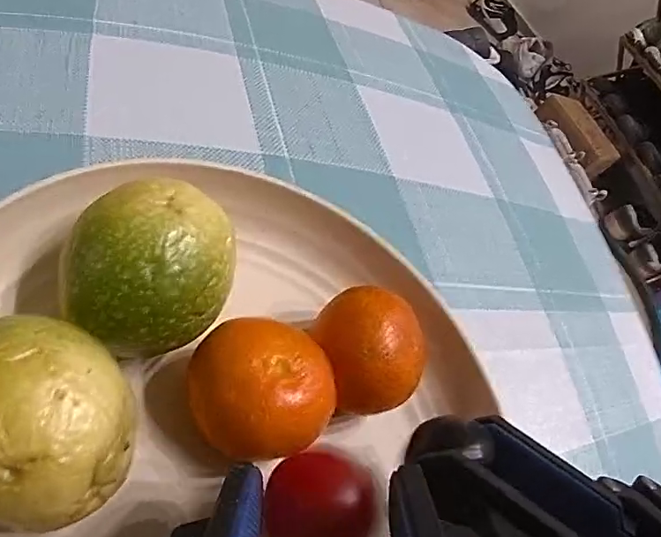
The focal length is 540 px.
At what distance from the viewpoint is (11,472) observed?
98mm

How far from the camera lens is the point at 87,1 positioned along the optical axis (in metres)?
0.27

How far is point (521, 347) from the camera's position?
0.29m

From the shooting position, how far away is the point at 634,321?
384 mm

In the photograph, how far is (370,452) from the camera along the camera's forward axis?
19.9 cm

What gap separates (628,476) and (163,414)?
0.28m

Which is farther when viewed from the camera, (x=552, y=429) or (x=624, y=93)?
(x=624, y=93)

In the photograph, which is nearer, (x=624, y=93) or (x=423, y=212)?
(x=423, y=212)

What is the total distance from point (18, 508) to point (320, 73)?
30.7 cm

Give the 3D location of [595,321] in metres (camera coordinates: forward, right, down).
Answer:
(0.350, 0.186, 0.033)

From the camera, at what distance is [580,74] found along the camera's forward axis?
83.71 inches

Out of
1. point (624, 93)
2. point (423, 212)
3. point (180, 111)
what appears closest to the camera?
point (180, 111)

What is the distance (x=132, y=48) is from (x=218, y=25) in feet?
0.23

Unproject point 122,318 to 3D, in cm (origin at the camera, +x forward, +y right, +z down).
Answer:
(14.4, -5.8, 1.3)

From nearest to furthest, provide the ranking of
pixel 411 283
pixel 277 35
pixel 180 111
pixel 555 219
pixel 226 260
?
pixel 226 260 < pixel 411 283 < pixel 180 111 < pixel 277 35 < pixel 555 219

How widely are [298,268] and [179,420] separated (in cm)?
8.1

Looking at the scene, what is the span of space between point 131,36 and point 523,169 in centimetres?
30.4

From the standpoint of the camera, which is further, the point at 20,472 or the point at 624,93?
the point at 624,93

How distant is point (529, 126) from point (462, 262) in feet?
0.78

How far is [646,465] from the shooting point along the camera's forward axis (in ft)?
0.97

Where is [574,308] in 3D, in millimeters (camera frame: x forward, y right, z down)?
(341, 164, 24)

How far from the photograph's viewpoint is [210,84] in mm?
282

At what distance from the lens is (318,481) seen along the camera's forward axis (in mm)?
129
